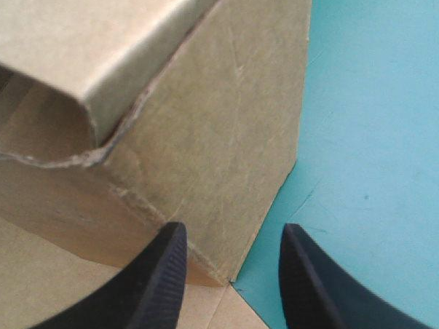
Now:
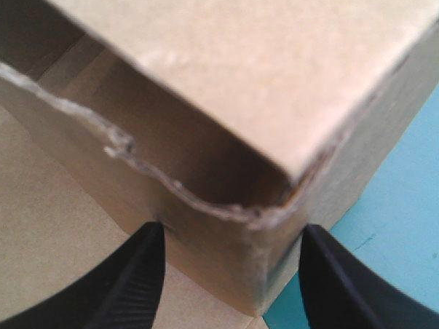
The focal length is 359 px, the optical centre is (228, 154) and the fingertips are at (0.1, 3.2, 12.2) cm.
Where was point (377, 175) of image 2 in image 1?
[303, 138]
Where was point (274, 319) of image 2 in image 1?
[243, 286]
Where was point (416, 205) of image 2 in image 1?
[344, 157]
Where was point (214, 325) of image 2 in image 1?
[191, 305]
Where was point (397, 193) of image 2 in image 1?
[326, 151]
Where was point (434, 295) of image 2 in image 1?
[372, 231]
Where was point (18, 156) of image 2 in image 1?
out of view
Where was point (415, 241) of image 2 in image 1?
[348, 188]
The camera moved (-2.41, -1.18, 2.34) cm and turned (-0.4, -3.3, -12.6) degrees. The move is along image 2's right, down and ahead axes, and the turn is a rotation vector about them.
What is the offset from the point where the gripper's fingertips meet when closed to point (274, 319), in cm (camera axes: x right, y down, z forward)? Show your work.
Match in image 1: (243, 286)
Lens distortion: small
Corrected for the turn = (243, 286) rotated by (0.4, 3.3, 12.6) degrees = (235, 286)
Disparity in x = 235 - 274 = -39 px
Pixels from centre = 235 - 228 = 7 px
Depth = (focal length * move right - pixels from centre * move ahead) / disparity = (359 * (-2.41) - 7 * 2.34) / (-39) = (-865.19 - 16.38) / (-39) = -881.57 / (-39) = 22.6 cm
Right of the camera = (x - centre x) * depth / focal length = (274 - 228) * 22.6 / 359 = 2.9 cm
Down from the camera = (y - centre y) * depth / focal length = (319 - 154) * 22.6 / 359 = 10.4 cm
From the fingertips = (right, down, depth) - fingertips = (2.9, 10.4, 22.6) - (0.1, 3.2, 12.2) = (2.8, 7.2, 10.4) cm
Between the fingers? no
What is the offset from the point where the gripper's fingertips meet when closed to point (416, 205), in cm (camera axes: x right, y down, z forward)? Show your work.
Match in image 1: (344, 157)
Lens distortion: small
Corrected for the turn = (344, 157) rotated by (0.4, 3.3, 12.6) degrees = (364, 183)
Disparity in x = 364 - 416 = -52 px
Pixels from centre = 364 - 228 = 136 px
Depth = (focal length * move right - pixels from centre * move ahead) / disparity = (359 * (-2.41) - 136 * 2.34) / (-52) = (-865.19 - 318.24) / (-52) = -1183.43 / (-52) = 22.8 cm
Right of the camera = (x - centre x) * depth / focal length = (416 - 228) * 22.8 / 359 = 11.9 cm
Down from the camera = (y - centre y) * depth / focal length = (205 - 154) * 22.8 / 359 = 3.2 cm
From the fingertips = (right, down, depth) - fingertips = (11.9, 3.2, 22.8) - (0.1, 3.2, 12.2) = (11.8, 0.0, 10.6) cm
Between the fingers? no
